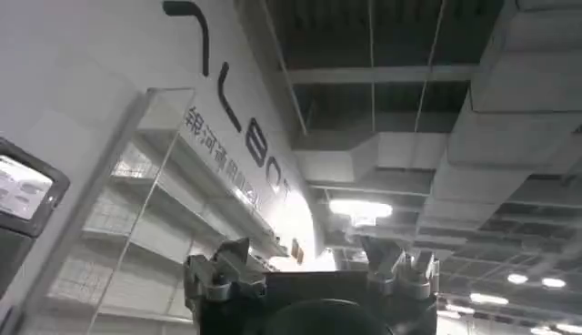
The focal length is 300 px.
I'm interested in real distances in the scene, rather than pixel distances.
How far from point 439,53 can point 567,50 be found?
137.4cm

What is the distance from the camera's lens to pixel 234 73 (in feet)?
10.547

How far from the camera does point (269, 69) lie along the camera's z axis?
4202 mm

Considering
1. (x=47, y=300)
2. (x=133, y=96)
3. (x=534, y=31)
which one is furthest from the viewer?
(x=534, y=31)

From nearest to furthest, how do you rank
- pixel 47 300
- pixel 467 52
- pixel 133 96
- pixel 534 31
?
pixel 47 300
pixel 133 96
pixel 534 31
pixel 467 52

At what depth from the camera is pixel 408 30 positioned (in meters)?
4.236

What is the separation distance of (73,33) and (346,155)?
4.421m

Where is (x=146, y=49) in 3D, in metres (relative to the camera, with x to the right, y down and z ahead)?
(-0.988, -0.826, 1.997)

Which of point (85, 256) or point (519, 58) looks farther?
point (519, 58)

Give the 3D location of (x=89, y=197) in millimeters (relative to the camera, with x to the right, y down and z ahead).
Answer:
(-1130, 130, 1645)

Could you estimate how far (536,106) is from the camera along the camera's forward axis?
11.321 ft

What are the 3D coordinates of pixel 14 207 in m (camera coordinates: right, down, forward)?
(-0.499, 0.060, 0.531)

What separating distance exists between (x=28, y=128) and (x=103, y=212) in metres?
0.547

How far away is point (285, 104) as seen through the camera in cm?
501.2

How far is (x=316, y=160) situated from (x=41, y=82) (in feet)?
15.418

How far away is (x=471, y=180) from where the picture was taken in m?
5.255

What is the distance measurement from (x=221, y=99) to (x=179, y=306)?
191.8 cm

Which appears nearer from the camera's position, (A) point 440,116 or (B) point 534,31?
(B) point 534,31

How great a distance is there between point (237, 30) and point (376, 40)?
214.1cm

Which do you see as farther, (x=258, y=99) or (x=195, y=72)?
(x=258, y=99)

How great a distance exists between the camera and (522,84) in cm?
323.5

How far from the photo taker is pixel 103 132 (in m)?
1.739

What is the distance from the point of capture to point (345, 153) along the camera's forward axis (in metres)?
5.390
